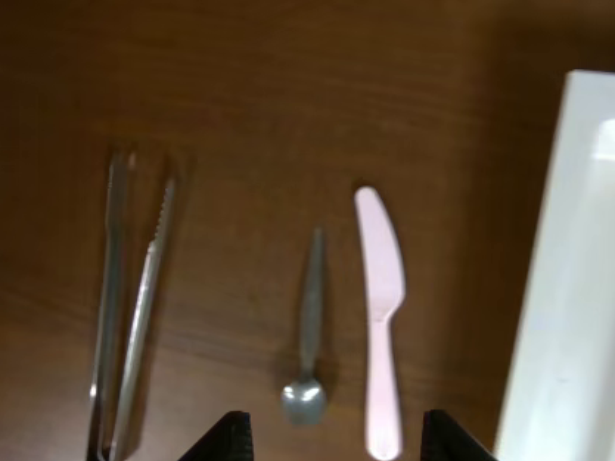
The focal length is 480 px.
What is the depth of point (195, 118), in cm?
29.8
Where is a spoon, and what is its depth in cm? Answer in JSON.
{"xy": [304, 395], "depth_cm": 30.7}
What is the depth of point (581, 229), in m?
0.27
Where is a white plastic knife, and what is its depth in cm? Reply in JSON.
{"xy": [379, 243], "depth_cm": 28.9}
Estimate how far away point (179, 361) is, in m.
0.33
